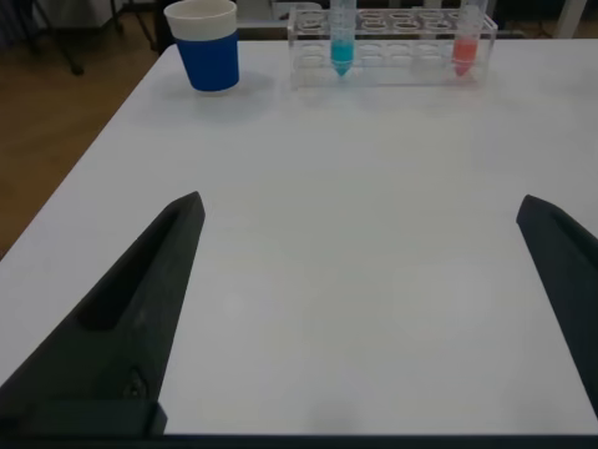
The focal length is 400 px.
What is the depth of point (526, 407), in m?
0.220
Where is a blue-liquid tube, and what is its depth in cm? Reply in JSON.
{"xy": [340, 62], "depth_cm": 47.7}
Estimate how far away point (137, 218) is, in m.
0.325
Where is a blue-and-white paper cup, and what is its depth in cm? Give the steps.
Location: (202, 19)
Endpoints: (178, 46), (237, 44)
Size in the image = √((237 - 178)² + (46 - 44)²) = 59 px
Actual size ≈ 6.4 cm
Distance from the camera = focal length · actual size / size in the image = 400 · 6.4 / 59 = 43.4 cm
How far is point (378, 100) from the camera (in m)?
0.471
